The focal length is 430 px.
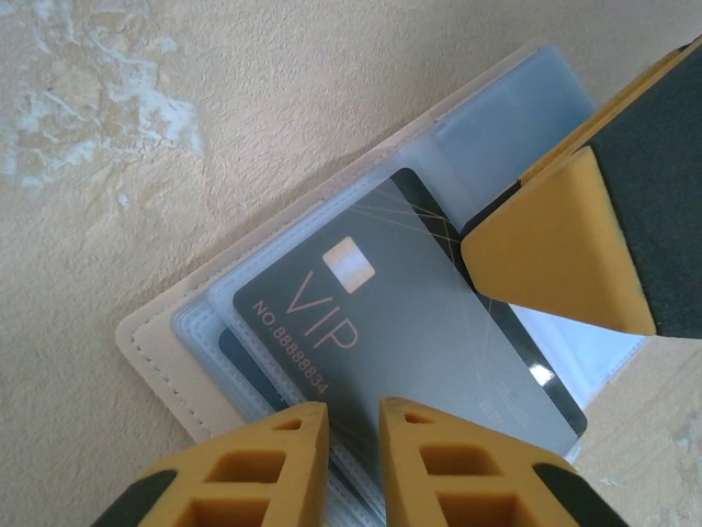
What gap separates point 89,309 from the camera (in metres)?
0.09

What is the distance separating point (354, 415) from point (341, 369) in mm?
11

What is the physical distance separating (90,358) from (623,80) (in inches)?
7.97

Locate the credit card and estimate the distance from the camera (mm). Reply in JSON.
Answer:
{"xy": [422, 329], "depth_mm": 106}

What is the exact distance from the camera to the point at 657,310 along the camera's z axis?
7.4cm

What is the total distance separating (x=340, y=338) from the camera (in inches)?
3.91

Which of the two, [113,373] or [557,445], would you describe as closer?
[113,373]

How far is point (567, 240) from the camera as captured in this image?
79mm

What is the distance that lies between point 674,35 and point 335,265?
19.1cm

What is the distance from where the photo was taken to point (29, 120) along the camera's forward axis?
0.299 ft

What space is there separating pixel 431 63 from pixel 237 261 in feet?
0.28

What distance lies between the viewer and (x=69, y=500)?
8.7 cm

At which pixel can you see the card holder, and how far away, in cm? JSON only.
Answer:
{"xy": [165, 354], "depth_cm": 9.6}

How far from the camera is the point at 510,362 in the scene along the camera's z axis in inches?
4.42

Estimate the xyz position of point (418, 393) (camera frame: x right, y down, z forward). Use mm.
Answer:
(17, 32, 104)

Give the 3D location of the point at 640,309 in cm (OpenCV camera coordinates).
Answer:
(5.2, 0.9, 7.5)

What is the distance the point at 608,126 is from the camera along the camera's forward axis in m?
0.07

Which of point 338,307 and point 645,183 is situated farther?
point 338,307

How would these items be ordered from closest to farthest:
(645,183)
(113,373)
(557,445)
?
(645,183) < (113,373) < (557,445)
